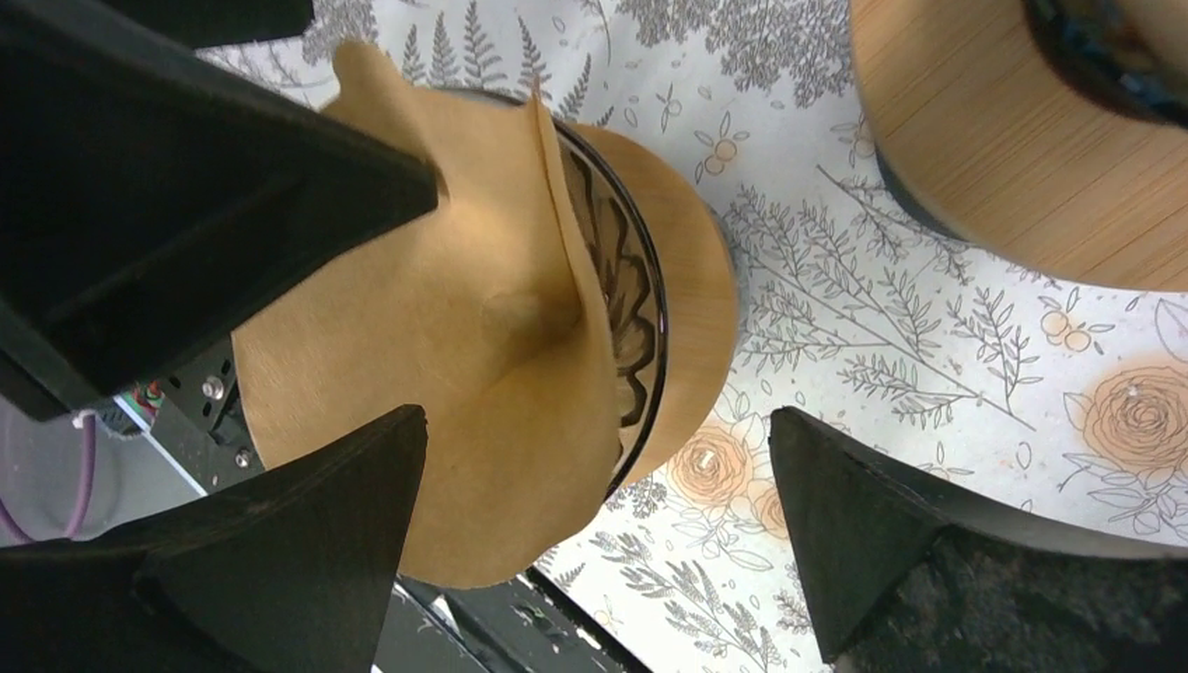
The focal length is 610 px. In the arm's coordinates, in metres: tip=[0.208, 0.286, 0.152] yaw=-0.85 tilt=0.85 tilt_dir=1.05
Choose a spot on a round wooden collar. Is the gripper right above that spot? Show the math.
Round wooden collar: pixel (682, 227)
Where the gripper would land: (708, 357)
Offset right in the image ≈ 0.014 m (measured parallel to the ground, though from here the point appears left of the landing spot)
Offset up in the image ≈ 0.049 m
Image right, in the arm's axes = (cos(yaw), sin(yaw)) = (cos(-0.85), sin(-0.85)) = (0.660, -0.751)
Image up, in the arm's axes = (-sin(yaw), cos(yaw)) = (0.751, 0.660)
Move = offset right * image right + offset up * image up = 0.014 * (0.660, -0.751) + 0.049 * (0.751, 0.660) = (0.046, 0.022) m
New position = tip + move = (0.208, 0.286) + (0.046, 0.022) = (0.254, 0.308) m
Length of the move = sqrt(0.046^2 + 0.022^2) = 0.051 m
Lined up (within 0.02 m)? 0.051 >= 0.02, so no
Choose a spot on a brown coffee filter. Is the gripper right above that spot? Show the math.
Brown coffee filter: pixel (447, 321)
Where the gripper would land: (708, 357)
Offset right in the image ≈ -0.040 m
Offset up in the image ≈ 0.024 m
Image right, in the arm's axes = (cos(yaw), sin(yaw)) = (cos(-0.85), sin(-0.85)) = (0.660, -0.751)
Image up, in the arm's axes = (-sin(yaw), cos(yaw)) = (0.751, 0.660)
Move = offset right * image right + offset up * image up = -0.040 * (0.660, -0.751) + 0.024 * (0.751, 0.660) = (-0.008, 0.046) m
New position = tip + move = (0.208, 0.286) + (-0.008, 0.046) = (0.200, 0.332) m
Length of the move = sqrt((-0.008)^2 + 0.046^2) = 0.047 m
Lined up (within 0.02 m)? 0.047 >= 0.02, so no
